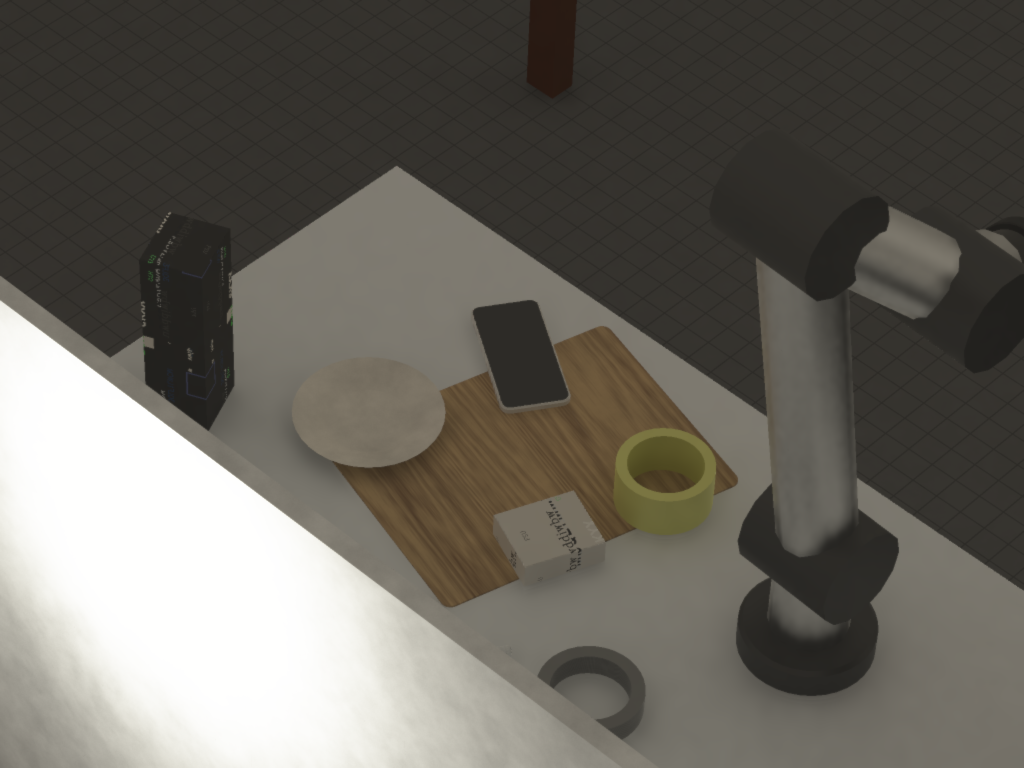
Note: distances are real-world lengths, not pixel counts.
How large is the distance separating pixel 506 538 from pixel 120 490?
1.652 feet

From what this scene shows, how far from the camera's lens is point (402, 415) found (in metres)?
3.847

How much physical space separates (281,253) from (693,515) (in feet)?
1.835

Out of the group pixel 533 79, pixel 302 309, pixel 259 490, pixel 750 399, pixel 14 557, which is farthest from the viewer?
pixel 533 79

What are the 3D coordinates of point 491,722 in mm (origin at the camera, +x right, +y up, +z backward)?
(-16, -269, -3081)

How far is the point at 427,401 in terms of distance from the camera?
3.850 m

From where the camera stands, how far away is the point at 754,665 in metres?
3.620

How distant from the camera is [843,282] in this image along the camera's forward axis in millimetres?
3190

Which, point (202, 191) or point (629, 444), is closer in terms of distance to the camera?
point (629, 444)

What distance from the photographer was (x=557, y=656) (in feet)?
11.846

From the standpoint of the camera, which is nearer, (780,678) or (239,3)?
(780,678)

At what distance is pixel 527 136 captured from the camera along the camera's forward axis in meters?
5.226

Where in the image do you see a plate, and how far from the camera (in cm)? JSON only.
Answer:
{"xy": [368, 412], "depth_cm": 384.9}

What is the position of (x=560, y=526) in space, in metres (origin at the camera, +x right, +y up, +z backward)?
(0.046, -0.137, -3.717)

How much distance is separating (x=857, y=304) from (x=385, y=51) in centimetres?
78.4

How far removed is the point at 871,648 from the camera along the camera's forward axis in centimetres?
361.9

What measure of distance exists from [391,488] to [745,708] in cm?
42.8

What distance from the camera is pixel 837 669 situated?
359.7cm
